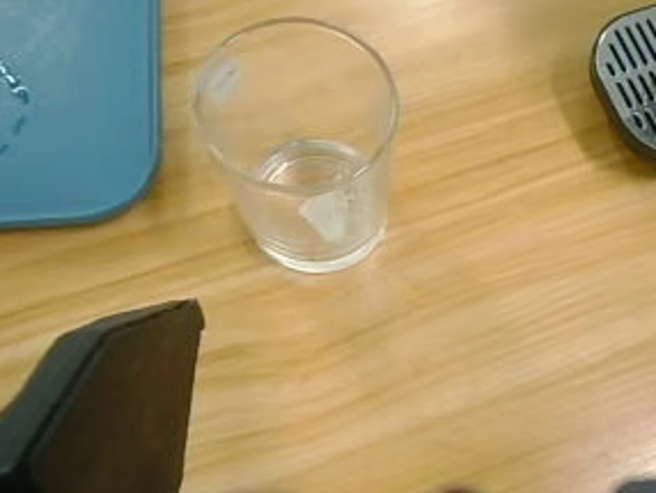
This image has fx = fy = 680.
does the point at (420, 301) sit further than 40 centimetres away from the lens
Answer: No
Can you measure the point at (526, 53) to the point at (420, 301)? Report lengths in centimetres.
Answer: Roughly 15.0 centimetres
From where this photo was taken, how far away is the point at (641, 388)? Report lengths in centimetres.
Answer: Roughly 28.6 centimetres
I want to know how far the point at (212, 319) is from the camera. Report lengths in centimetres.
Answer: Roughly 31.4 centimetres
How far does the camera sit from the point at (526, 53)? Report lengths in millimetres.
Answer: Roughly 364 millimetres
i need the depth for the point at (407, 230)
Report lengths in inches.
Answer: Roughly 12.8 inches
